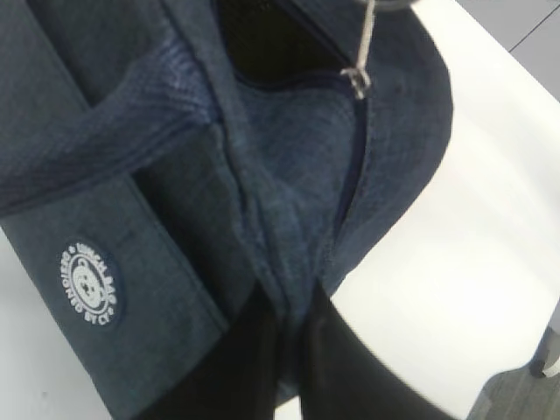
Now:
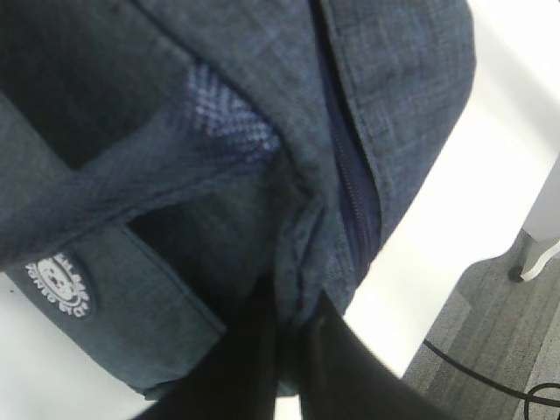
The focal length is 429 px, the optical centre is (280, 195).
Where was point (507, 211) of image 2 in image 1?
[529, 315]
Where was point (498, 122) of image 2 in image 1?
[517, 222]
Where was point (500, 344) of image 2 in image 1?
out of view
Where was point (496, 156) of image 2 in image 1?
[517, 257]
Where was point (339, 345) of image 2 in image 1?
on the gripper
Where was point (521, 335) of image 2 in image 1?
out of view
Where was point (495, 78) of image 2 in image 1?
[513, 179]
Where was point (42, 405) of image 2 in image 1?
out of view
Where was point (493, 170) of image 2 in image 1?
[514, 271]
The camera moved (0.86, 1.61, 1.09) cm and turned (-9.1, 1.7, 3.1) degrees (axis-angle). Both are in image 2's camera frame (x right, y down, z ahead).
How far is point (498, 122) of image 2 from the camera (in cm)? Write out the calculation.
Same point in image 1: (517, 222)
Lens distortion: small
With the camera's turn undone = (517, 222) rotated by (9.1, -1.7, -3.1) degrees = (501, 141)
Shift in y = 141 - 122 = 19 px
Pixels from centre = 141 - 195 = -54 px
Depth = (focal length * move down - pixels from centre * move ahead) / shift = (429 * 1.61 - (-54) * 1.09) / 19 = (690.69 - (-58.86)) / 19 = 749.55 / 19 = 39.4 cm
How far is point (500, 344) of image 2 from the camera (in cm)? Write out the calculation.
Same point in image 1: out of view, so can't triangulate
Depth by eye ~ 135.4 cm
